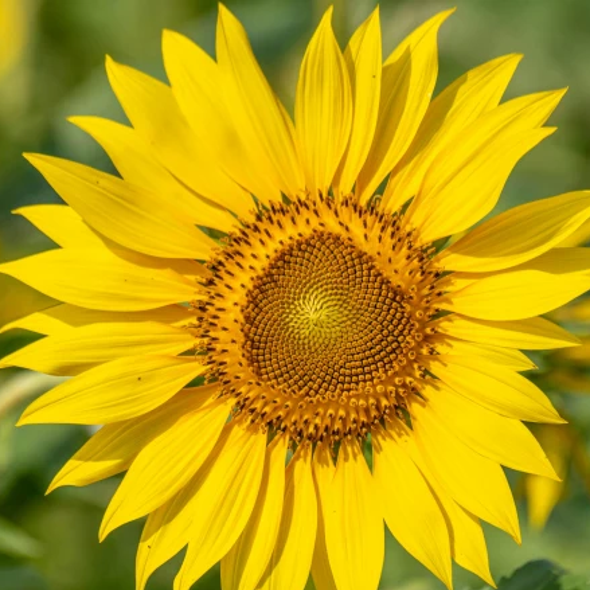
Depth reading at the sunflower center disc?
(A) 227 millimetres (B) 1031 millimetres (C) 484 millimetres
C
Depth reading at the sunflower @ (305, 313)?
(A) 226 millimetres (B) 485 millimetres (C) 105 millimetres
B
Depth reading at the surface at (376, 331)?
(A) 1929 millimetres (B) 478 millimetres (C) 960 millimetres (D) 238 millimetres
B
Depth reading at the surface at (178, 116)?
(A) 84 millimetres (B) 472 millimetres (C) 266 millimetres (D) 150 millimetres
B
